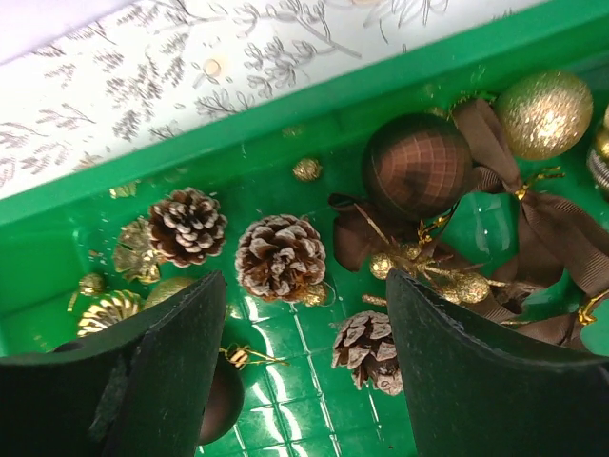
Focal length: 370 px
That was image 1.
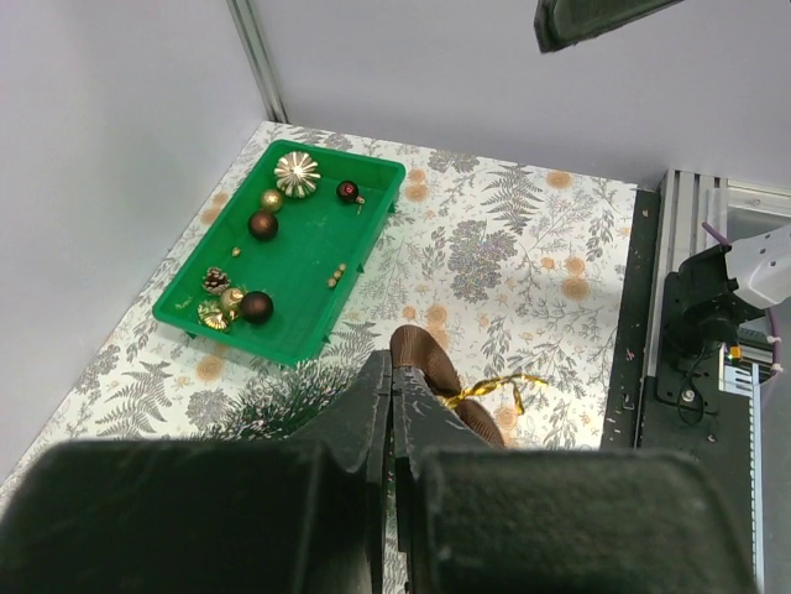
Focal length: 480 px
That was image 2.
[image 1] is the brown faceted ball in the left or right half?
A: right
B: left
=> A
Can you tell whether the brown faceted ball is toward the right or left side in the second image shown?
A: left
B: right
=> A
